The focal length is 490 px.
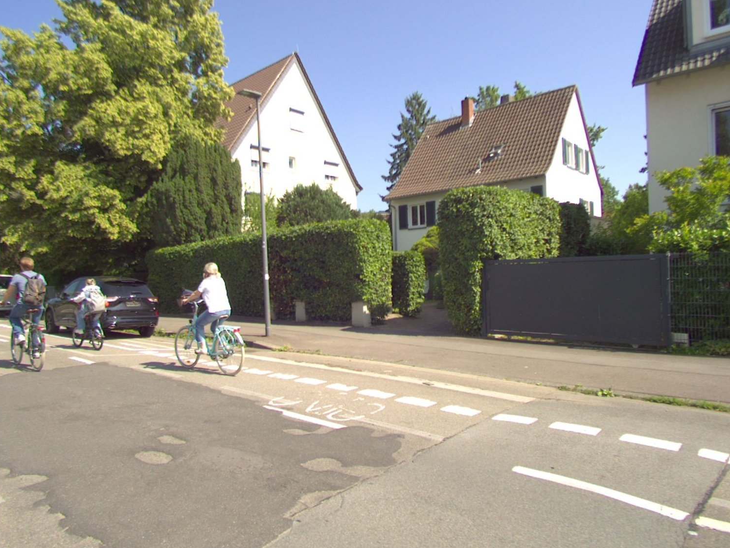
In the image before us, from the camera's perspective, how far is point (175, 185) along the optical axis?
18799 millimetres

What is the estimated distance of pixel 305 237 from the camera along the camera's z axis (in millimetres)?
13808

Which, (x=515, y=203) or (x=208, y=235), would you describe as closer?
(x=515, y=203)

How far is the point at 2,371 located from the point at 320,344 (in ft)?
18.7

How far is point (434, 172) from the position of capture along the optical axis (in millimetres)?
27932

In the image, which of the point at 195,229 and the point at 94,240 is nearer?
the point at 195,229

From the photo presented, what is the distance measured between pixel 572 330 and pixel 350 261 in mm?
5555

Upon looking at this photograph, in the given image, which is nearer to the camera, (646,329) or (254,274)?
(646,329)

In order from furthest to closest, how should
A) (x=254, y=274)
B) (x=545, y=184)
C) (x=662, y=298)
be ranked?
(x=545, y=184) → (x=254, y=274) → (x=662, y=298)

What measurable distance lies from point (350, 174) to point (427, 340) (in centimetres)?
2619

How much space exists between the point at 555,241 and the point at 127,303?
11.3m

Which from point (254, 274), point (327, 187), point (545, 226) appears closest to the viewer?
point (545, 226)

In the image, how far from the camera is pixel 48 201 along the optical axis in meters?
22.2

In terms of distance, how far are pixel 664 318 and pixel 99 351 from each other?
10.7m

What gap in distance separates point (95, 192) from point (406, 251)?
12.5m

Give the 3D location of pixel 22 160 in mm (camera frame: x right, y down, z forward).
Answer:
(-14189, -4566, 19420)

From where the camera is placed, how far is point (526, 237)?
11.6m

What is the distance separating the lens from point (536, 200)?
1229cm

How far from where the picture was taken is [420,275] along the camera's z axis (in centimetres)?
1515

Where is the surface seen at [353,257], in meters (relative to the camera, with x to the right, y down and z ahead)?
(-0.33, -0.43, 12.79)

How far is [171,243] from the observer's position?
1930cm

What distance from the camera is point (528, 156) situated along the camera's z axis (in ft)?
80.2

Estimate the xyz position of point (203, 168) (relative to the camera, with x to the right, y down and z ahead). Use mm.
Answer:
(-6540, -4146, 19394)
